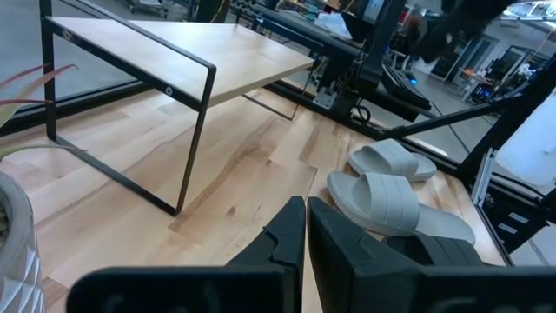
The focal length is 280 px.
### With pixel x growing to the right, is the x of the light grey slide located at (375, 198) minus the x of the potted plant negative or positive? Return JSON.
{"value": "positive"}

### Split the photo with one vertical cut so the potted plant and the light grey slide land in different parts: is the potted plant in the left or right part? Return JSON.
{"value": "left"}

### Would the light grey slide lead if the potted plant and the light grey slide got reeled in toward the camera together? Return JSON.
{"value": "no"}

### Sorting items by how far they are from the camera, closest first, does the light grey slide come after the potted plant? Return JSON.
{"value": "yes"}

